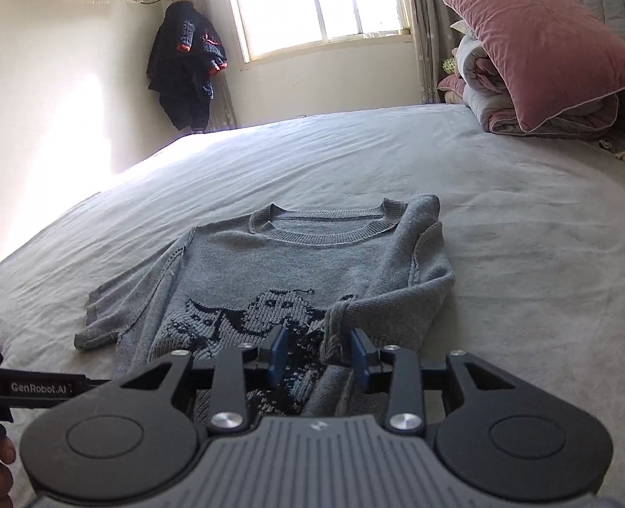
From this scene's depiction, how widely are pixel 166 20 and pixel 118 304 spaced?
2.632m

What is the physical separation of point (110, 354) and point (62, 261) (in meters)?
0.414

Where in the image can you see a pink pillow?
(538,50)

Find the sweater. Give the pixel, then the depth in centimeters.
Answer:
(314,266), 30.0 centimeters

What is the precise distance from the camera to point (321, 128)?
3.193 ft

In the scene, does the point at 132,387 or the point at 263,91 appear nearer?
the point at 132,387

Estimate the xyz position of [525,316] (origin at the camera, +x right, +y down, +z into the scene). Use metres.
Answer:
(0.165, 0.048, 0.191)

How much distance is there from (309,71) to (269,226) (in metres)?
2.245

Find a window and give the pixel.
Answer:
(318,17)

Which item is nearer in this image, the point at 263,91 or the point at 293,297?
the point at 293,297

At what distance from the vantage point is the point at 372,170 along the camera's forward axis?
51.8cm

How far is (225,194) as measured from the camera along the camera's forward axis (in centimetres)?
55.2

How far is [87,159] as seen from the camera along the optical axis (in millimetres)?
1485

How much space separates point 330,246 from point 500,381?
26.5 centimetres

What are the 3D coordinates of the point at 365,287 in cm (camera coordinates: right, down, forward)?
(4.5, 2.8, 25.0)

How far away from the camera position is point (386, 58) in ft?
6.269

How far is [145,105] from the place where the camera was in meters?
1.902

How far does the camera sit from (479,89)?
676mm

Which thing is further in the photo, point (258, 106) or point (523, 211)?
point (258, 106)

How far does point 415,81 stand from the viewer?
76.24 inches
